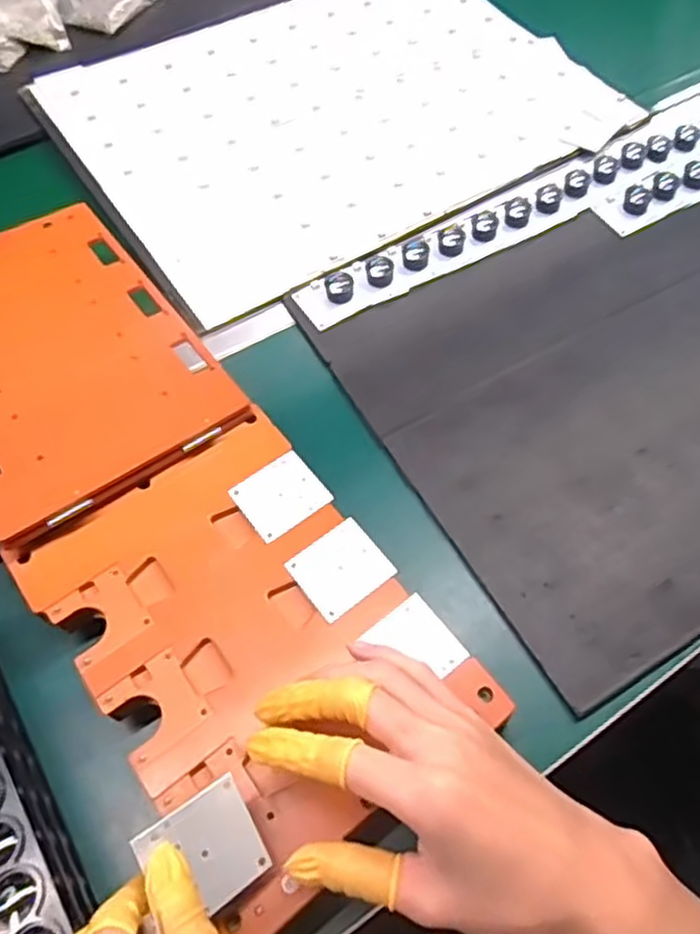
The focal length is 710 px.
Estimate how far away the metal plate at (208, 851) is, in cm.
30.2
